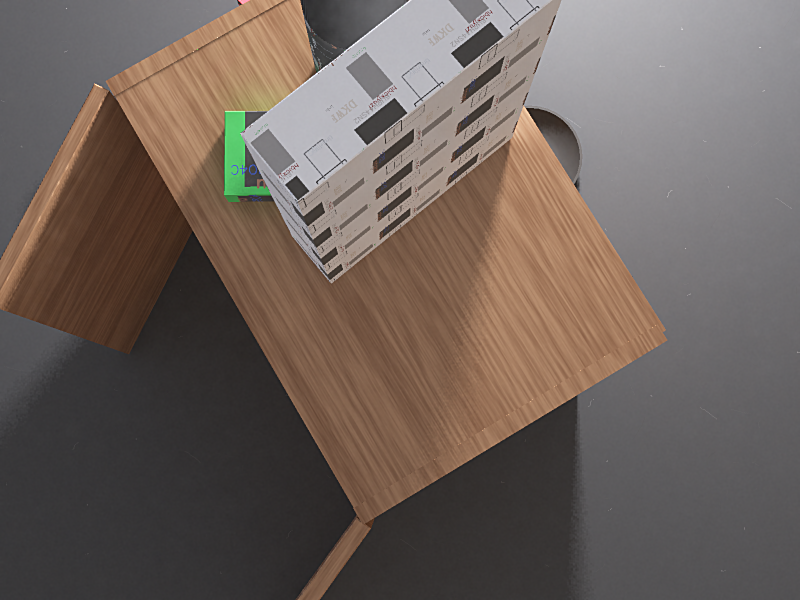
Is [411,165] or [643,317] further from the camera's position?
[643,317]

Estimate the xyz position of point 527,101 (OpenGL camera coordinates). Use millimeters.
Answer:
(162, 252, -1362)

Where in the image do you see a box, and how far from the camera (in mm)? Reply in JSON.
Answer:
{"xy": [397, 121], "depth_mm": 595}

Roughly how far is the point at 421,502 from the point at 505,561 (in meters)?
0.122

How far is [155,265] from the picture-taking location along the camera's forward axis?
1253 millimetres

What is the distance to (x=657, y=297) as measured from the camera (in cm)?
132.7

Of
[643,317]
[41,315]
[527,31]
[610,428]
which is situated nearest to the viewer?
[527,31]

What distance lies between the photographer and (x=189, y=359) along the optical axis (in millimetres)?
1316

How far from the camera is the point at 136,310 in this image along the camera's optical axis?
1261 mm

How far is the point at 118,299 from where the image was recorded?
1.178 meters

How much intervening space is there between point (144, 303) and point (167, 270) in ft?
0.178

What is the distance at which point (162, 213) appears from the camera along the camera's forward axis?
118.9 centimetres

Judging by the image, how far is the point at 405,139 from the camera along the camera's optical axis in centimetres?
64.0

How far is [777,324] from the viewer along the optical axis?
1322mm

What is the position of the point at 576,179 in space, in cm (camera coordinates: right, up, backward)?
(21.7, 14.8, -131.9)

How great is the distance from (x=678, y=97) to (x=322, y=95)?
2.865ft

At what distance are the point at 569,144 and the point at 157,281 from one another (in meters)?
0.532

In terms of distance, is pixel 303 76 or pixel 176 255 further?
pixel 176 255
